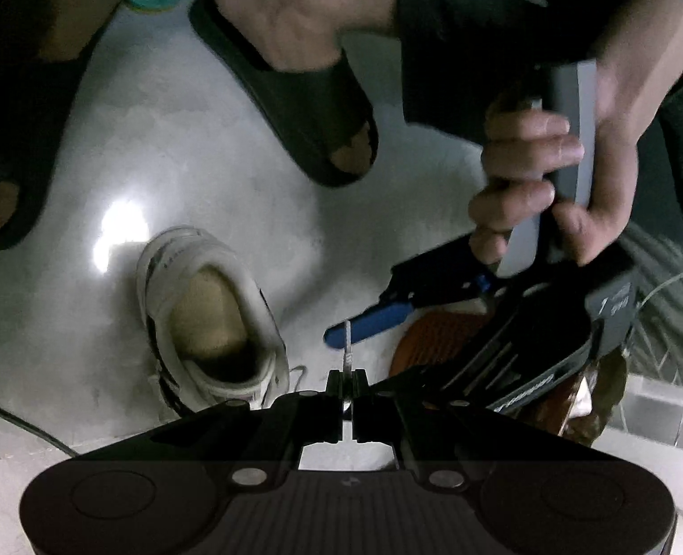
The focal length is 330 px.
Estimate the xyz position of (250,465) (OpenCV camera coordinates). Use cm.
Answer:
(-1.8, 3.6, 5.5)

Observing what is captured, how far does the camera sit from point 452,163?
1.614 ft

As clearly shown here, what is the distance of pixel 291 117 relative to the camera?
29.2cm

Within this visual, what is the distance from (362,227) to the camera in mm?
399

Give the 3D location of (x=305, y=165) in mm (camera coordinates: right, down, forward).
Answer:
(-37, -118, 334)

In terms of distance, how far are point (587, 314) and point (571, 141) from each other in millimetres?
86

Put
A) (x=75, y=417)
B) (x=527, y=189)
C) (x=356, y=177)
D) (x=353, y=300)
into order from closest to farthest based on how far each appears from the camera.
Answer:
(x=527, y=189) → (x=75, y=417) → (x=356, y=177) → (x=353, y=300)

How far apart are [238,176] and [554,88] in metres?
0.273

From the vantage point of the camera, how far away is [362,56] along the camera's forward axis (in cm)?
36.6

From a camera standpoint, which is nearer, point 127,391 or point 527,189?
point 527,189

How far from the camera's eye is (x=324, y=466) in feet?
1.333

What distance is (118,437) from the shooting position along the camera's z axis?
242 millimetres

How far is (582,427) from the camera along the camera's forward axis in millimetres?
361

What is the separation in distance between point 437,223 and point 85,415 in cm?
51.1

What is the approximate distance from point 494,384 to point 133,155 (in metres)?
0.317

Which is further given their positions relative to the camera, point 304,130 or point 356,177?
point 356,177

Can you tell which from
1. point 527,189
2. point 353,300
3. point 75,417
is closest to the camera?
point 527,189

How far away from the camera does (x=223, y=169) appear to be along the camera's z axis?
11.42 inches

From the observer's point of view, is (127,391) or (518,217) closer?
(518,217)

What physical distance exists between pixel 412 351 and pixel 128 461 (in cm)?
41.8

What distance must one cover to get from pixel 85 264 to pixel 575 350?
0.349 metres

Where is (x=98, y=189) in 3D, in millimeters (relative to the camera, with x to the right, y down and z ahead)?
(-208, -80, 221)

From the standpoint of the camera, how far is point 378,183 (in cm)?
40.6
